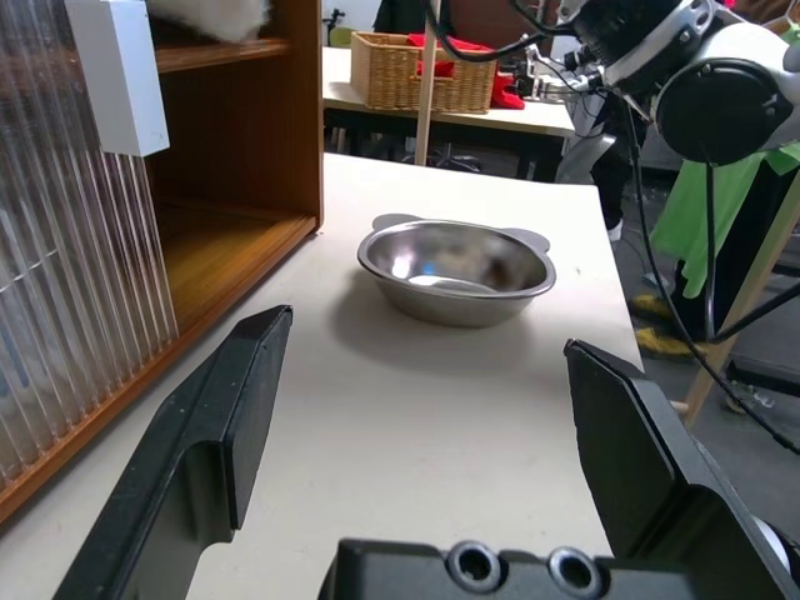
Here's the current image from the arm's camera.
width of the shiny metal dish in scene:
13.3 cm
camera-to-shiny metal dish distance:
40.8 cm
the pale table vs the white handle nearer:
The white handle
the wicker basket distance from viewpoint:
97.1 cm
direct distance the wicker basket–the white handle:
88.4 cm
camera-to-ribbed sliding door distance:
19.7 cm
